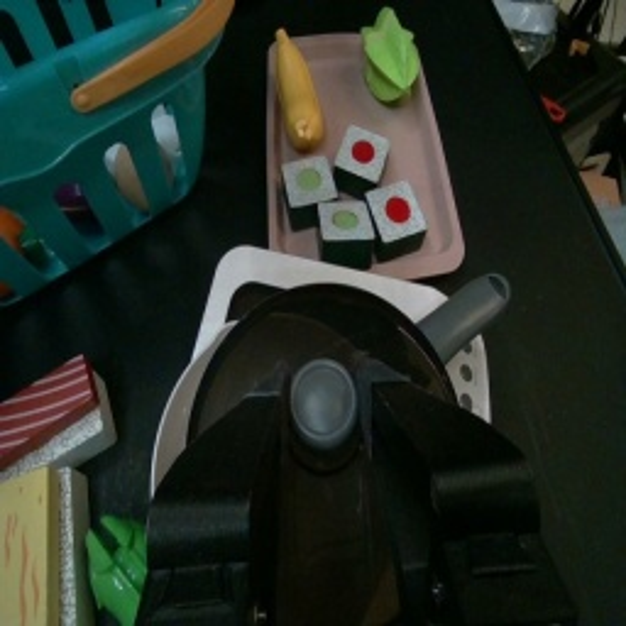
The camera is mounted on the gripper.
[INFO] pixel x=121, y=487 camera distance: 23 cm
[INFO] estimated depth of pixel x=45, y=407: 22 cm
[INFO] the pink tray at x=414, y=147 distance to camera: 33 cm
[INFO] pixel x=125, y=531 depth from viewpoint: 20 cm
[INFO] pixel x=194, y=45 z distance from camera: 20 cm
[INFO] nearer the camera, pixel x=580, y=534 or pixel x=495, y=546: pixel x=495, y=546
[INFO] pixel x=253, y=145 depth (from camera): 33 cm
